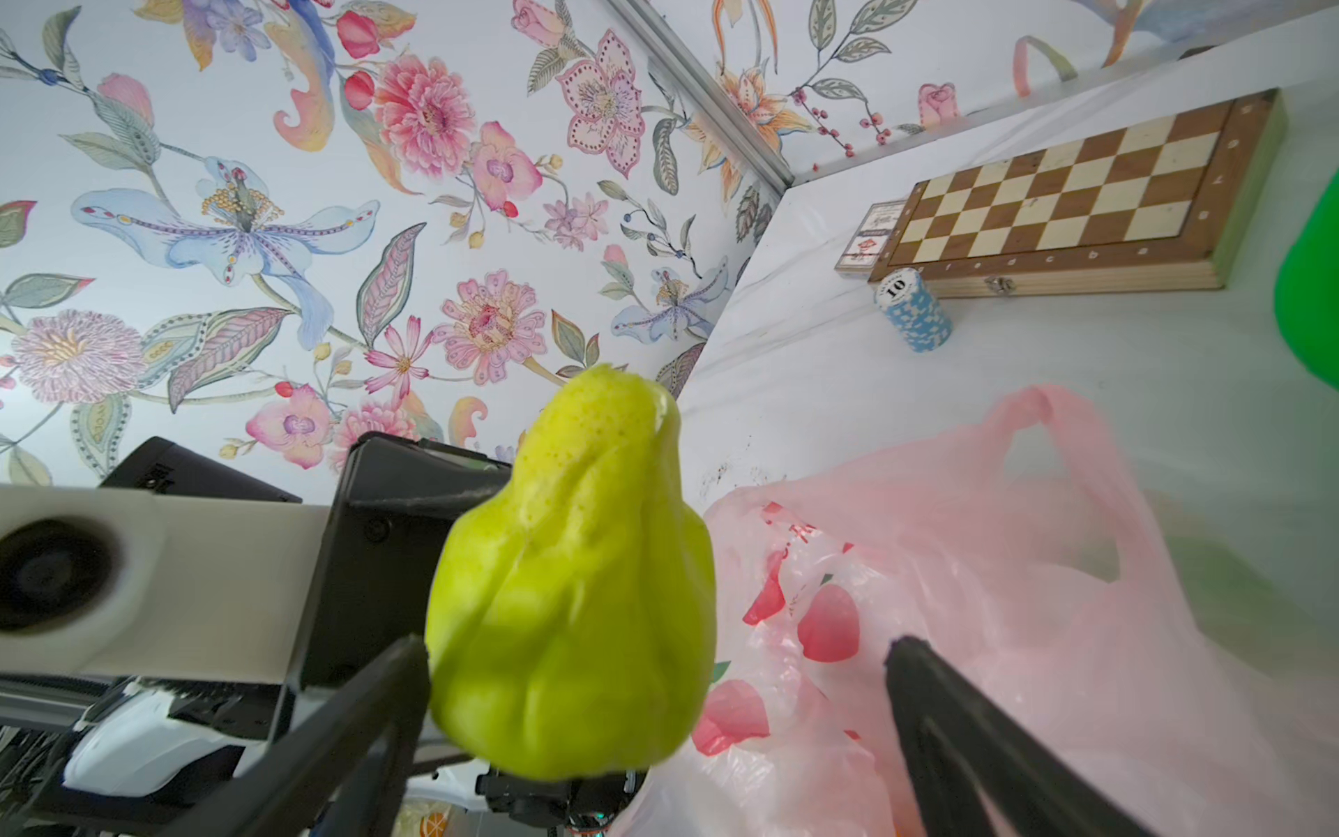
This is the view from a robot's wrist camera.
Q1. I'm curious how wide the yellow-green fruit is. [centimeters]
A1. 6.3 cm

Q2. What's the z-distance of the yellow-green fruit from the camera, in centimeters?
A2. 8.9 cm

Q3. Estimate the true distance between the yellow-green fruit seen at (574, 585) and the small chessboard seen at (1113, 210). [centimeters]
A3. 44.8 cm

